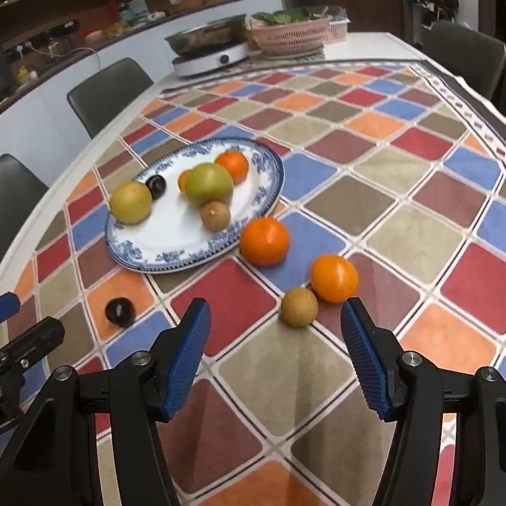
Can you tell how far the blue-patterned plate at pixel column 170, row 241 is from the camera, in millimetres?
268 millimetres
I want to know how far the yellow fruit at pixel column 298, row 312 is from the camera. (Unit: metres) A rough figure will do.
0.18 metres
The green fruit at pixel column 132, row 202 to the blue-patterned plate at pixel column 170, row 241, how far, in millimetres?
63 millimetres
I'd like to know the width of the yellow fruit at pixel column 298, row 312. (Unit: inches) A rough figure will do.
1 inch
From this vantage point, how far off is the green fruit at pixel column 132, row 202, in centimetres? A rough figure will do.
27 centimetres
